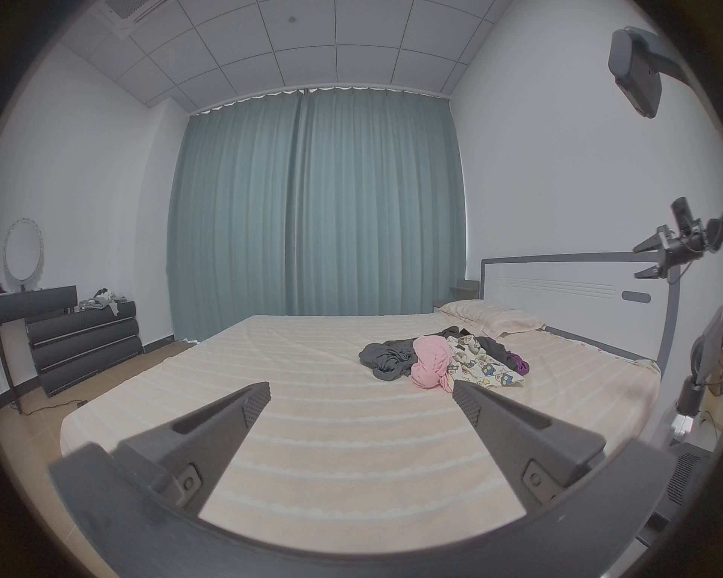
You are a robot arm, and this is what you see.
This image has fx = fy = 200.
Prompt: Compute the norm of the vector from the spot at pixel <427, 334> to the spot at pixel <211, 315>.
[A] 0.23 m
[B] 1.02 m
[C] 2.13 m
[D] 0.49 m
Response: C

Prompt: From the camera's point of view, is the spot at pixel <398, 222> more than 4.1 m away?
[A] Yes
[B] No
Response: B

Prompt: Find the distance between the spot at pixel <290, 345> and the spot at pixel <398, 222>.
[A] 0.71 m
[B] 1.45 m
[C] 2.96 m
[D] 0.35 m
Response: B

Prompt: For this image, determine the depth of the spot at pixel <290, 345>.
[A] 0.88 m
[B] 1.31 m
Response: A

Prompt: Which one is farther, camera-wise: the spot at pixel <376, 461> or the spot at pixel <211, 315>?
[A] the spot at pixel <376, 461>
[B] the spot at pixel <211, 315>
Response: B

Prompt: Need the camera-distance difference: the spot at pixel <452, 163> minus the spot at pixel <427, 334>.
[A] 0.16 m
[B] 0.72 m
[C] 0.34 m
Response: B

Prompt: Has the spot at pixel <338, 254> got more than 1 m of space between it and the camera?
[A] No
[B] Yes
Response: B

